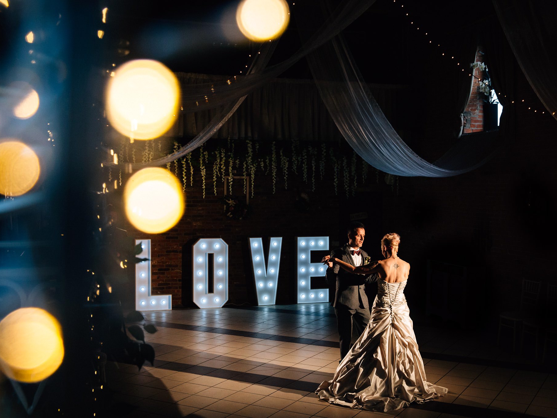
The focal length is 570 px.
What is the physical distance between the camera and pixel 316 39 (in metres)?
4.63

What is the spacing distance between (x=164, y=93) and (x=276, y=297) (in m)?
6.11

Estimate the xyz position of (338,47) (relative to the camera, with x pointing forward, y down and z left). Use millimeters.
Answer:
(5131, -1445, -539)

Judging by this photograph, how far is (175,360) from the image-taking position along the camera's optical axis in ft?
21.7

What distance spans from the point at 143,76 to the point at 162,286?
4726 mm

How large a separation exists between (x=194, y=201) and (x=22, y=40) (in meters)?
8.12

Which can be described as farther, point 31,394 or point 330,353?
point 330,353

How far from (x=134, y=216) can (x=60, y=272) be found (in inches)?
308

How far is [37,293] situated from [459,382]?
499cm

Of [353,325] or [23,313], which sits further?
[353,325]

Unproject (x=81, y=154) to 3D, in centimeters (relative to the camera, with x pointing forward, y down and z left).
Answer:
(173, -17, 60)

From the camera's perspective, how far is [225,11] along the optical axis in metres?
9.98

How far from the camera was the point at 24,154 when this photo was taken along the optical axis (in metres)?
1.85

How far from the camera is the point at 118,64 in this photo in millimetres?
1988

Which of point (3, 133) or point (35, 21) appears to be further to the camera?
point (3, 133)

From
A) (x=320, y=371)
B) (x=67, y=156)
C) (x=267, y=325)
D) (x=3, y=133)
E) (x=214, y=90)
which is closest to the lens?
(x=67, y=156)

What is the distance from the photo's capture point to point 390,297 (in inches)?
211

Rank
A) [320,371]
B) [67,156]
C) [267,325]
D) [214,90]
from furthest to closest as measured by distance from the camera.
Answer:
[267,325]
[320,371]
[214,90]
[67,156]

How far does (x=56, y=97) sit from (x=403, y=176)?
364 inches

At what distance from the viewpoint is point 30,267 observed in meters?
1.86

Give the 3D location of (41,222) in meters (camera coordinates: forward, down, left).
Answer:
(1.80, 0.04, 0.76)

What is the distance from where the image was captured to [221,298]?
9.86 m

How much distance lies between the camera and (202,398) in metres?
5.29
